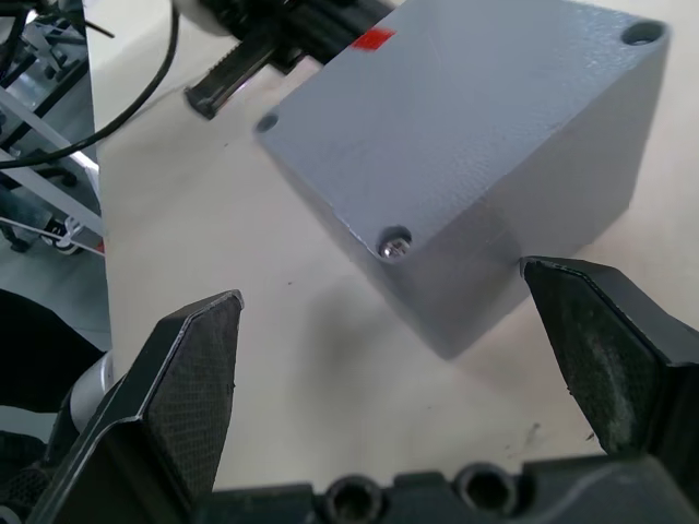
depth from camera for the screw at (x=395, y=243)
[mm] 80 mm
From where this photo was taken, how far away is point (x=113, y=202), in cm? 22.9 cm
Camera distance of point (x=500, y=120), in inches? 3.3 in
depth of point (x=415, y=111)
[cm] 9.4 cm
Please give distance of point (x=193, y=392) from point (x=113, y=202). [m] 0.195 m
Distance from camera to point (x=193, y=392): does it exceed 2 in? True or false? true
